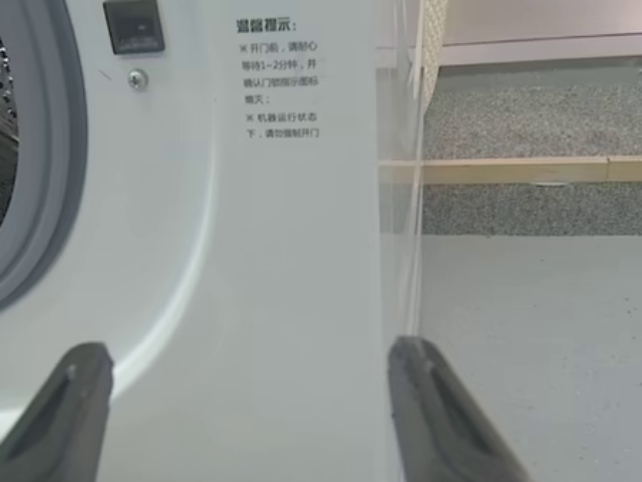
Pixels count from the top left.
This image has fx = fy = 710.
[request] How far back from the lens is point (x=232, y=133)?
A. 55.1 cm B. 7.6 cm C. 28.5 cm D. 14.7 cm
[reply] C. 28.5 cm
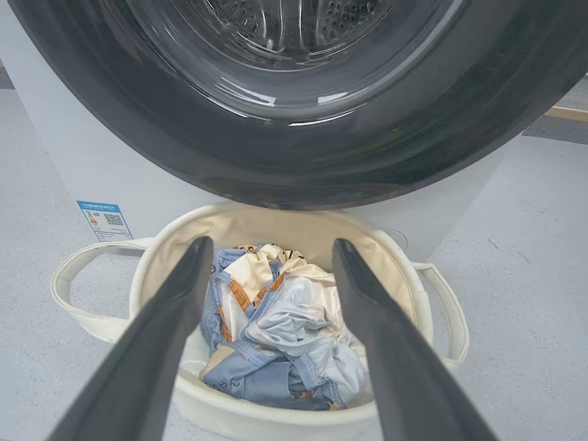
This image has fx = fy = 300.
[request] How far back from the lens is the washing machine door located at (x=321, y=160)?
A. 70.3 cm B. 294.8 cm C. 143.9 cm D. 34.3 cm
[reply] D. 34.3 cm
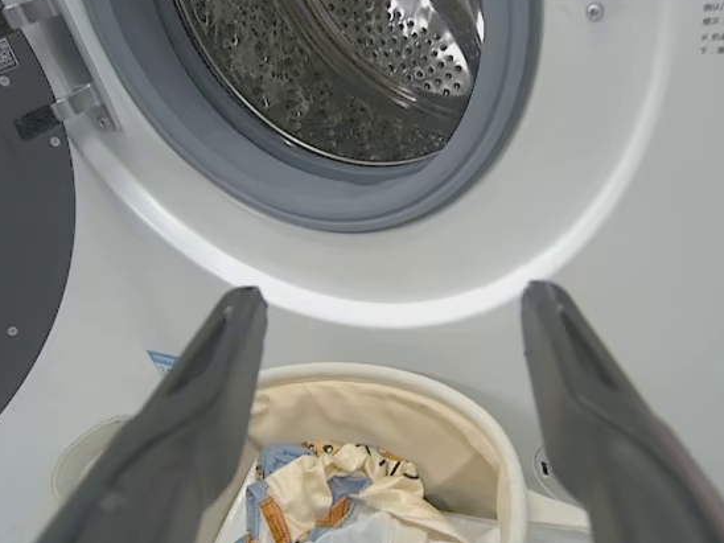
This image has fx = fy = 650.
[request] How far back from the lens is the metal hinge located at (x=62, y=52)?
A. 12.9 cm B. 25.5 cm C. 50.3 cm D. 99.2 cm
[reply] C. 50.3 cm
